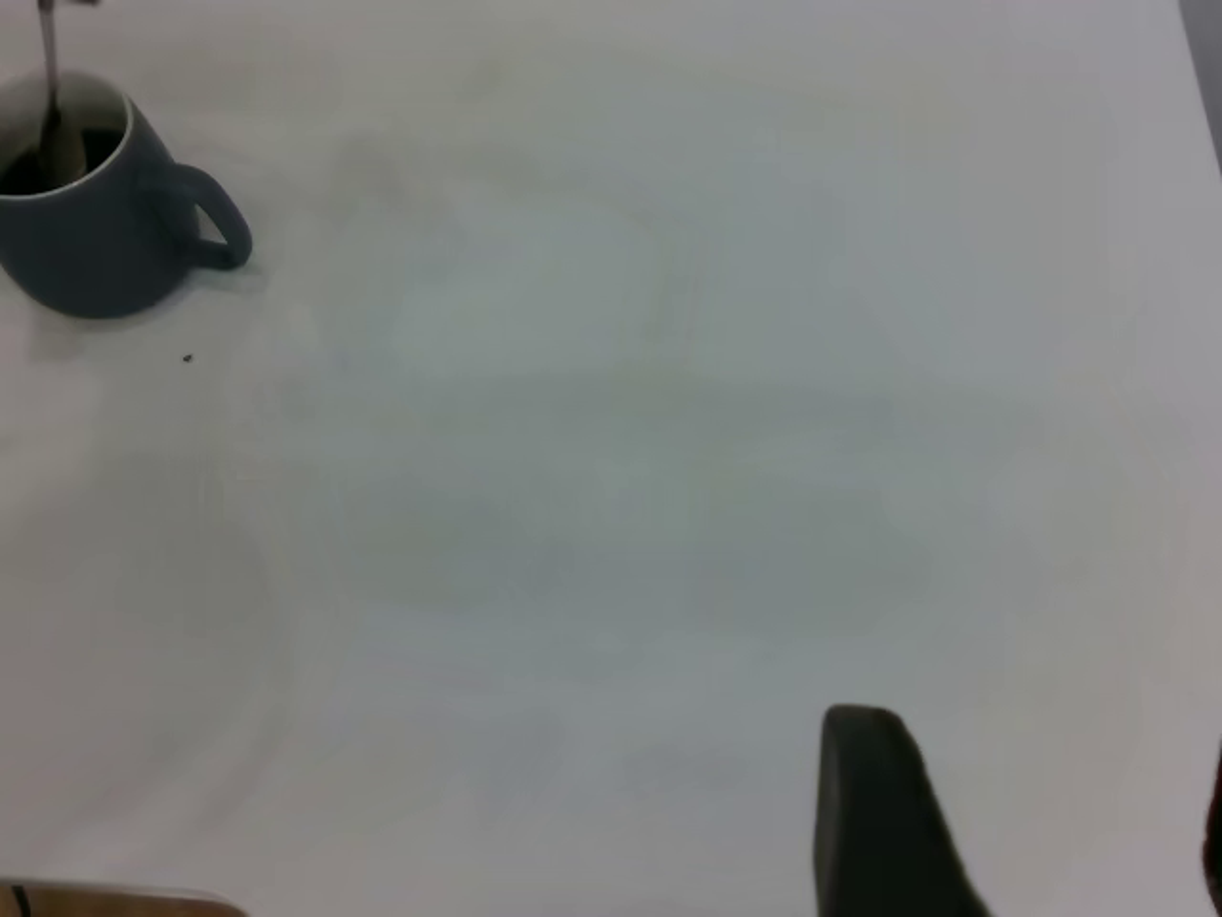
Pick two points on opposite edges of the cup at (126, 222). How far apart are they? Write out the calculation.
True size ≈ 10.0 cm
Opposite edges: (126, 98), (126, 314)
Size in pixels = 314 − 98 = 216 px
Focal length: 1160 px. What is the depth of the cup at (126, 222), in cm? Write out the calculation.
Distance = focal length × true size ÷ size in pixels = 1160 × 10.0 ÷ 216 = 53.7 cm
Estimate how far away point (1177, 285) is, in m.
0.583
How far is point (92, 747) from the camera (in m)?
0.467
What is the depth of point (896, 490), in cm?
52.6
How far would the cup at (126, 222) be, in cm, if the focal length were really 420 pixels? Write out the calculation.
Distance = focal length × true size ÷ size in pixels = 420 × 10.0 ÷ 216 = 19.4 cm
